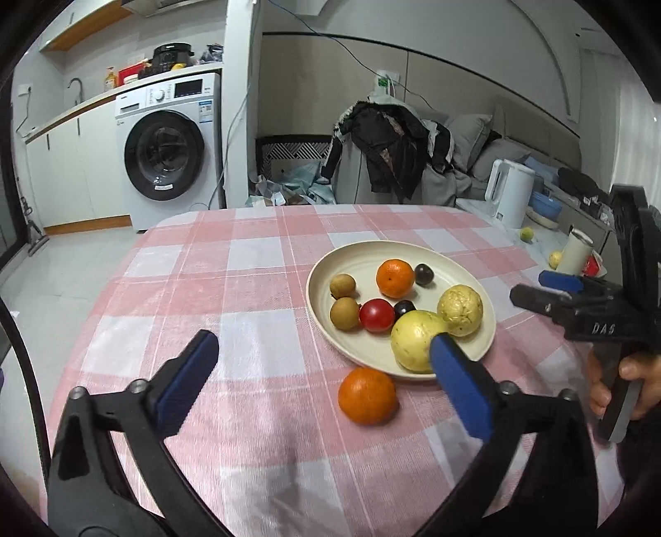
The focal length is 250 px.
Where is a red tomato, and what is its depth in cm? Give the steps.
Position in the image: (377, 314)
Edges: (377, 298), (377, 332)
Size in the image = 332 - 298 = 34 px
Actual size ≈ 3.0 cm
Depth = focal length × actual size / size in the image = 250 × 3.0 / 34 = 22.1 cm
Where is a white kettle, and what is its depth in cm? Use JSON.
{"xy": [508, 193], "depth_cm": 70.2}
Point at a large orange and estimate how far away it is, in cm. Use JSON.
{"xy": [366, 396], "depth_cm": 14.5}
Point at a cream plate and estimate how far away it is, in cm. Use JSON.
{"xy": [359, 260], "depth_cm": 31.3}
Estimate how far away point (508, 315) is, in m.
0.249
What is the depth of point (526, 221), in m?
0.836
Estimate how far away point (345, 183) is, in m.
1.337
